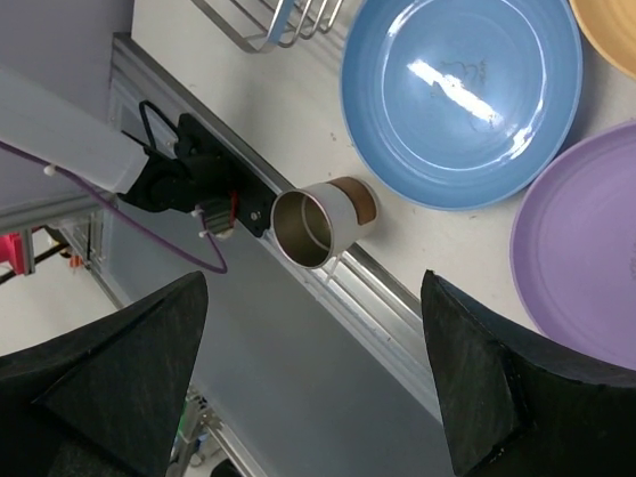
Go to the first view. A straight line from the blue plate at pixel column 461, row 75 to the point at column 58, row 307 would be 2723 millimeters long.
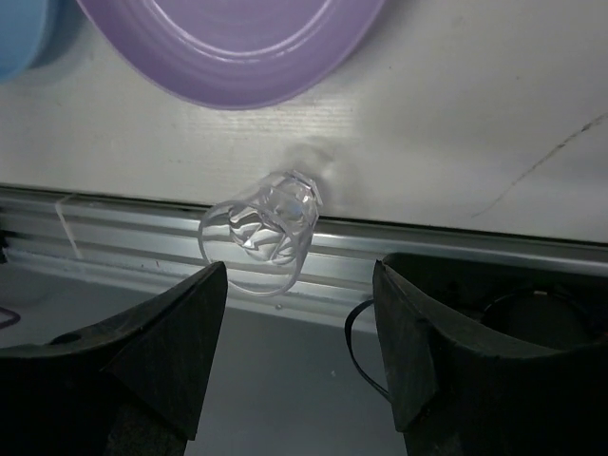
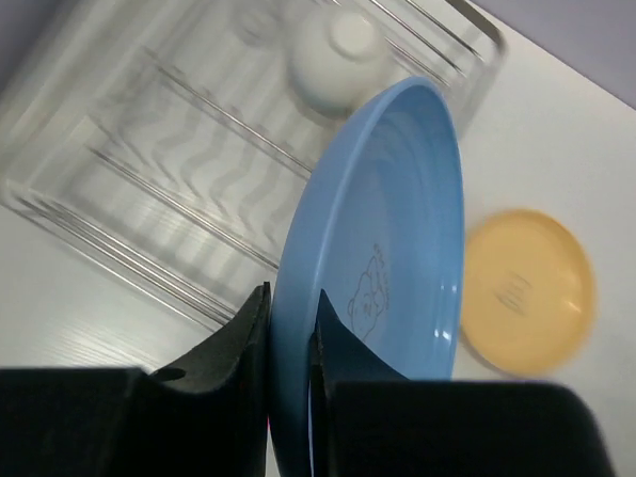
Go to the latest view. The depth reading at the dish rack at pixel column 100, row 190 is 423 millimeters.
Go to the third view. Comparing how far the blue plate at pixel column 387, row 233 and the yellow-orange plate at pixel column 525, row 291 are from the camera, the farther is the yellow-orange plate.
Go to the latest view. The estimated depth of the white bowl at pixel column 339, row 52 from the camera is 409 millimeters.
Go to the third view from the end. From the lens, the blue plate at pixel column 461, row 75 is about 352 millimeters away.
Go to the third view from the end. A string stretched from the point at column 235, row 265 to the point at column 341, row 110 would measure 301 millimeters.
